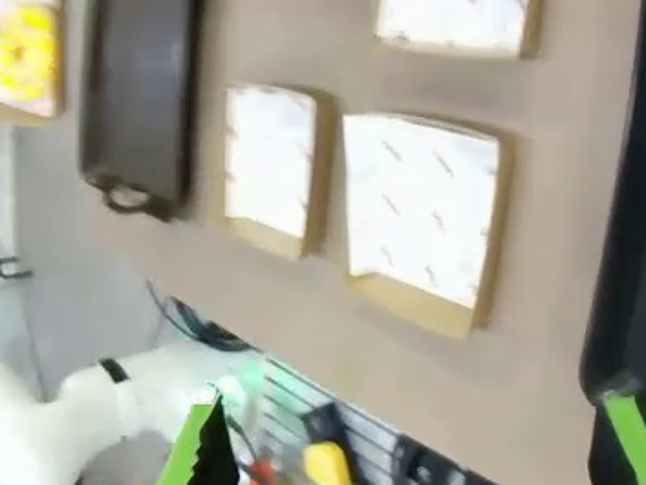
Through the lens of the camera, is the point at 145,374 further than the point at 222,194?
Yes

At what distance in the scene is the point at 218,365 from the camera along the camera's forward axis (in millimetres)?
947

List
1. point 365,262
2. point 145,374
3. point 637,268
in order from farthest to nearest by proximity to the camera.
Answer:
point 145,374 → point 365,262 → point 637,268

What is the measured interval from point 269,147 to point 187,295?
25.6 cm

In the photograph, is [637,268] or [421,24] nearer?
[637,268]

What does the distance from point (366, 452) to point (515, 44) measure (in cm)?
55.8

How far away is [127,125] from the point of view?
0.833 m

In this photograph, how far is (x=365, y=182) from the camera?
502mm

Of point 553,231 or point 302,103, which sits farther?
point 302,103

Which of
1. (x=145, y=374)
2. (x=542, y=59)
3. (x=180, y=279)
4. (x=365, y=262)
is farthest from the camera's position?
(x=145, y=374)

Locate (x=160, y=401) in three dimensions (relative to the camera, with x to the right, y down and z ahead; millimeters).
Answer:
(-231, 222, 897)

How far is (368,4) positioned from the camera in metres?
0.509

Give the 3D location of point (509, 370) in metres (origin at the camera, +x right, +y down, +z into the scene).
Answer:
(0.133, 0.093, 0.459)

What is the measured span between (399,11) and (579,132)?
0.551ft

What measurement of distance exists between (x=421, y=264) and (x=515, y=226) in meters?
0.085

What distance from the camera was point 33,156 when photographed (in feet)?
11.337

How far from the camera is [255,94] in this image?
1.973 feet

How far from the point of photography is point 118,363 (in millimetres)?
907

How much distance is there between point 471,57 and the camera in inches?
17.62

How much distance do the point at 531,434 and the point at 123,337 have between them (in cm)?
263.7

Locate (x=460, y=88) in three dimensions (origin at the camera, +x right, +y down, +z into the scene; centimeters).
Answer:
(9.7, -11.0, 45.8)

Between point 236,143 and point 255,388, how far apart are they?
1.421 feet

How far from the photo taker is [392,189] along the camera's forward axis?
1.610ft
